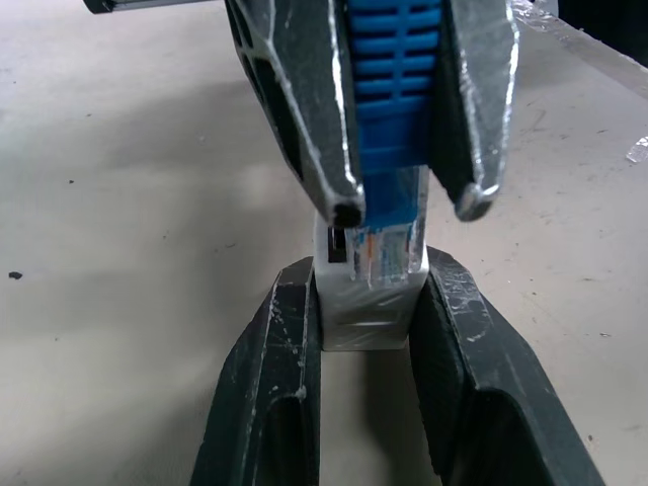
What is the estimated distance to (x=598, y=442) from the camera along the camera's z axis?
0.240 feet

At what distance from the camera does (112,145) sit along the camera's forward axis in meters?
0.140

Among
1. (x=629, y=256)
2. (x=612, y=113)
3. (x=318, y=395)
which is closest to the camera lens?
(x=318, y=395)

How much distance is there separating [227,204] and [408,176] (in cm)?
7.1

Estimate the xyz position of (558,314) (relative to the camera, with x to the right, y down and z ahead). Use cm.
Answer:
(5.4, 1.6, 9.1)

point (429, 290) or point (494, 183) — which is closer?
point (494, 183)

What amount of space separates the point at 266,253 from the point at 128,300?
3.7 centimetres

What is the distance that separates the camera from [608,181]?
120mm

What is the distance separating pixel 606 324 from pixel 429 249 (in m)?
0.045

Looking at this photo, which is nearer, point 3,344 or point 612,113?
point 3,344

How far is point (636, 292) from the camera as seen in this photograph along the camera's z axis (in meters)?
0.095

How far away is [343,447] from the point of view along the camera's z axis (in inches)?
2.98

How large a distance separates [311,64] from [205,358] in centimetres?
6.6

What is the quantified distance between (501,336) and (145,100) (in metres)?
0.156

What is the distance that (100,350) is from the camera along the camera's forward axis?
9.2 cm

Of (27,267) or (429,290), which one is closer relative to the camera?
(429,290)

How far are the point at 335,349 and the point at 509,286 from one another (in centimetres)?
4.5

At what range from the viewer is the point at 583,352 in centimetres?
8.5

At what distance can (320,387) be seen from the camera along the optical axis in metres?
0.077

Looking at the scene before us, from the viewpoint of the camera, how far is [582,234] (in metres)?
0.107

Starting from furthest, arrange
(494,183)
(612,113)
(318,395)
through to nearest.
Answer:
(612,113), (318,395), (494,183)

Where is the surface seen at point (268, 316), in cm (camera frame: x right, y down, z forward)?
(-1.0, 1.3, 7.0)

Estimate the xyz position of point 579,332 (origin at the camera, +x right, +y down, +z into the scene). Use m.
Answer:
(0.057, 0.020, 0.088)
